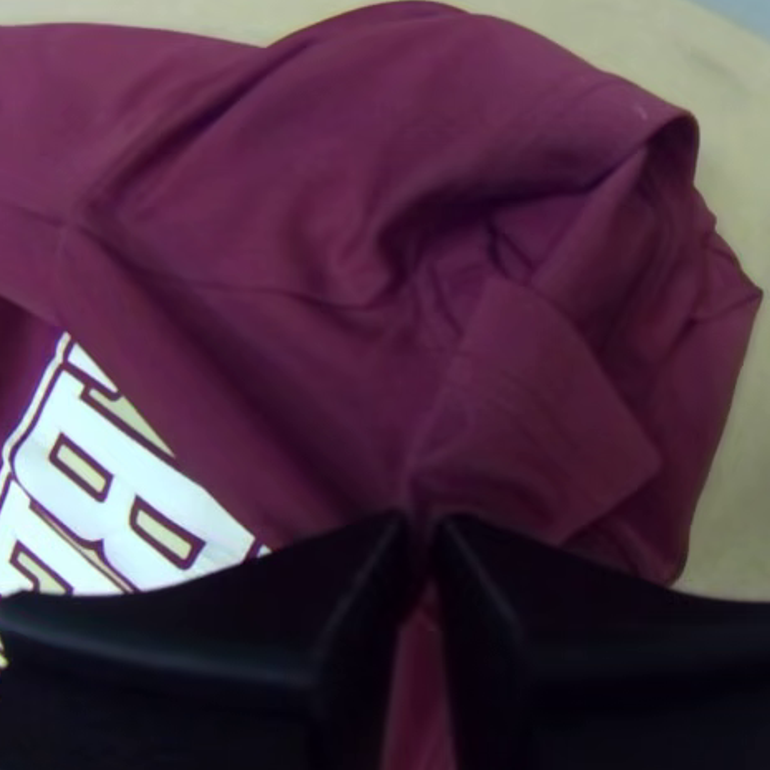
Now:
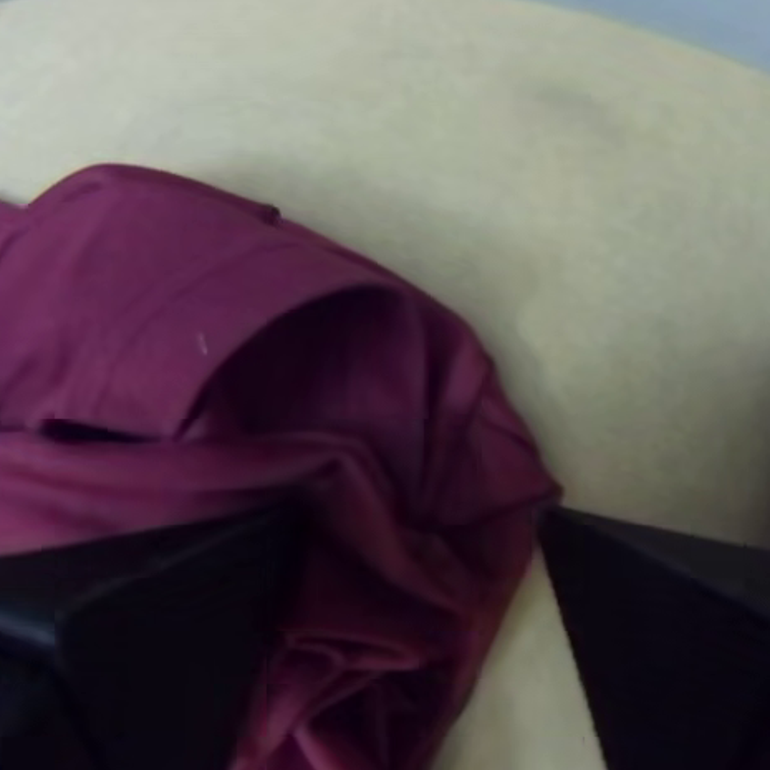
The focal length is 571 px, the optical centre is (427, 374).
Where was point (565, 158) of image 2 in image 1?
[717, 100]
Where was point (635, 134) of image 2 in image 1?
[754, 95]
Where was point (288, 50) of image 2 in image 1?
out of view
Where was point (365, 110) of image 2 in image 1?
[581, 38]
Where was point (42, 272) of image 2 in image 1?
[403, 59]
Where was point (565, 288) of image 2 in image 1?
[731, 180]
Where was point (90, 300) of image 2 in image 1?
[492, 80]
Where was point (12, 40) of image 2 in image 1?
out of view
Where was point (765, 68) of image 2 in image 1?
out of view
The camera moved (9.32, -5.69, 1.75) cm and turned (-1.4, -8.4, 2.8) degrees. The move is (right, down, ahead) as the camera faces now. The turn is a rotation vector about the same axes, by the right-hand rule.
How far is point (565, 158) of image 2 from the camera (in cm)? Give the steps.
Same point in image 1: (717, 100)
Lens distortion: too large to triangulate
Depth ≈ 13.9 cm
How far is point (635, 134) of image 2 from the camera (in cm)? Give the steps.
Same point in image 1: (754, 95)
Lens distortion: too large to triangulate
Depth ≈ 13.9 cm
